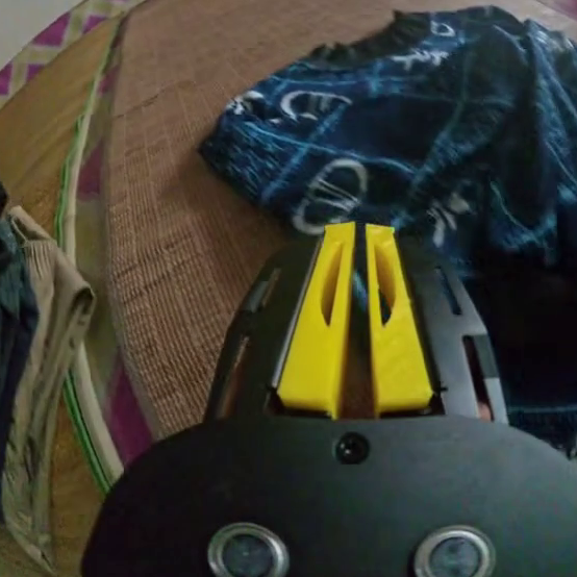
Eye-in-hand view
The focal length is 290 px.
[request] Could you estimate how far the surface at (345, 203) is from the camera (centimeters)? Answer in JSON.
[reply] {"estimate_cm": 27.0}
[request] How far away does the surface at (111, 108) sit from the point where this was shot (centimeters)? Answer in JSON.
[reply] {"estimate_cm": 54.0}
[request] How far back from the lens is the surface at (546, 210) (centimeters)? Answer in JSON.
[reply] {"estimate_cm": 19.0}
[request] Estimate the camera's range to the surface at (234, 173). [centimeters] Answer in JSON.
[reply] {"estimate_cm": 33.1}
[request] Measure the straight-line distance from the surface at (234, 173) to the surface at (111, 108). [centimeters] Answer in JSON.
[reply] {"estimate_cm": 48.6}
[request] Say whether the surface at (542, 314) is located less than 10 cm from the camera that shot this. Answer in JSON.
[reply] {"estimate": false}
